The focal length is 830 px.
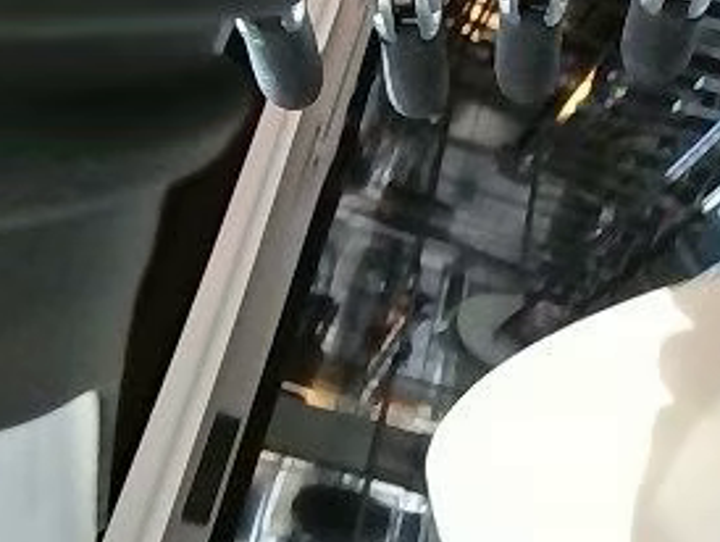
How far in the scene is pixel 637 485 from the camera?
102 mm

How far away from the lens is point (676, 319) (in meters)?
0.09

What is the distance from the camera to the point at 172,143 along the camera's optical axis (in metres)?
0.06

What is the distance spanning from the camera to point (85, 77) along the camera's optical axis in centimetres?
5.7

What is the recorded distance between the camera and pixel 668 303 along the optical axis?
91 millimetres

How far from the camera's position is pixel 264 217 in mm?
331

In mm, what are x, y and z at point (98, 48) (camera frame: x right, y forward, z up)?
(-17, 57, 15)

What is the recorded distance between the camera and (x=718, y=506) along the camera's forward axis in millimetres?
95

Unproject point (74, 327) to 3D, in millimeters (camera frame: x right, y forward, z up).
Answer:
(-23, 68, -5)

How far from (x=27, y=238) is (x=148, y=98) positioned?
0.52 inches

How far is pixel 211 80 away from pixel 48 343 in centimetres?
2.4

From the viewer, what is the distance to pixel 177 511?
275 mm

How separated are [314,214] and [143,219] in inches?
11.94

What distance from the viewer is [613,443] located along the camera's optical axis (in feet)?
0.34

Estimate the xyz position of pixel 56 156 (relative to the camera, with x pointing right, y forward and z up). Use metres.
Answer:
(-0.020, 0.057, 0.008)
